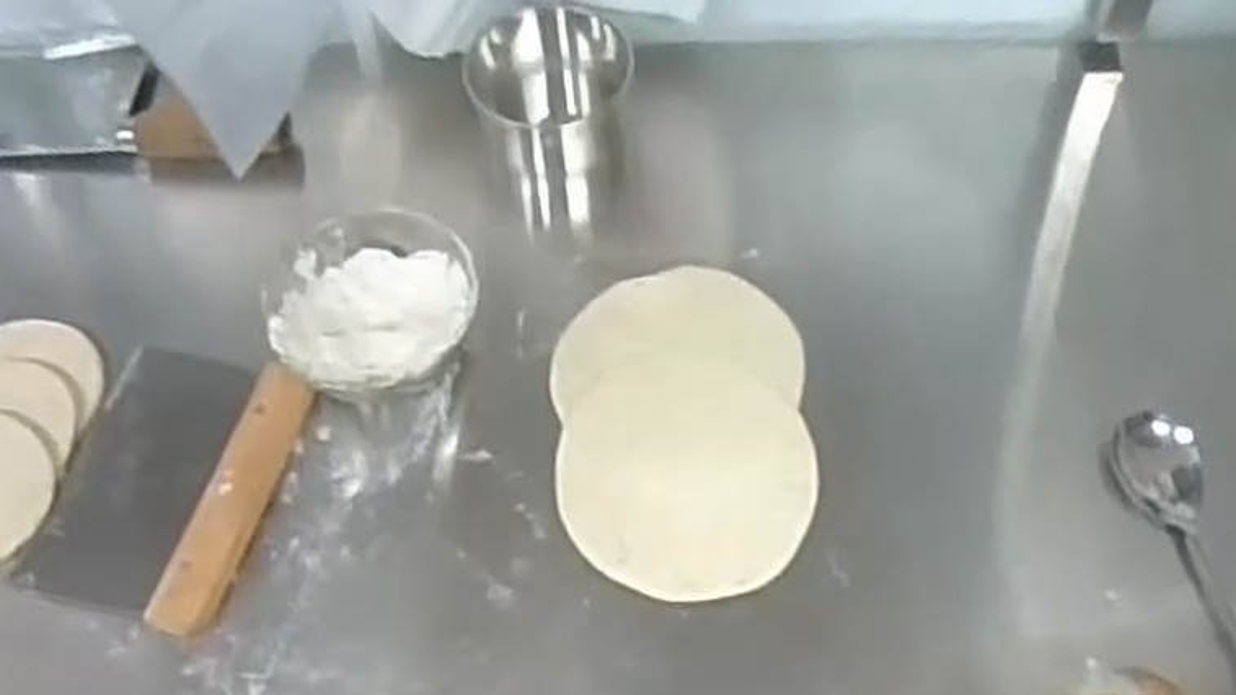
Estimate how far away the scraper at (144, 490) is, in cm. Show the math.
Endpoints: (276, 362), (146, 623)
Physical span ≈ 15.3 cm
Span in pixels = √((276 - 146)² + (623 - 362)²) = 292 px
Focal length ≈ 1280 px
Distance from the camera = focal length · physical span / span in pixels = 1280 · 15.3 / 292 = 67.1 cm
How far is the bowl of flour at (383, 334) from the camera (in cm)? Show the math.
Endpoints: (262, 305), (476, 305)
Physical span ≈ 11.6 cm
Span in pixels = 476 - 262 = 214 px
Distance from the camera = focal length · physical span / span in pixels = 1280 · 11.6 / 214 = 69.4 cm
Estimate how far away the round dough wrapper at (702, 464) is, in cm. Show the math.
Endpoints: (554, 479), (819, 479)
Physical span ≈ 13.6 cm
Span in pixels = 819 - 554 = 265 px
Distance from the camera = focal length · physical span / span in pixels = 1280 · 13.6 / 265 = 65.7 cm
